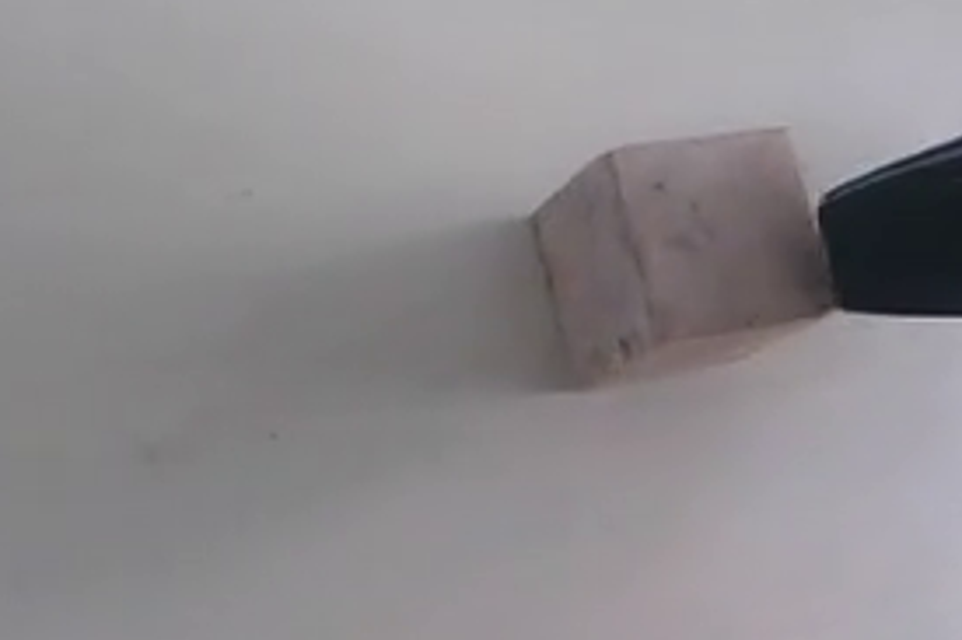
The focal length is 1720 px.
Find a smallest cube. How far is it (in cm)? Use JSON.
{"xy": [676, 246], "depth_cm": 32.4}
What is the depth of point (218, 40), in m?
0.348
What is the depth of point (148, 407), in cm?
32.8
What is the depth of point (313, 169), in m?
0.348
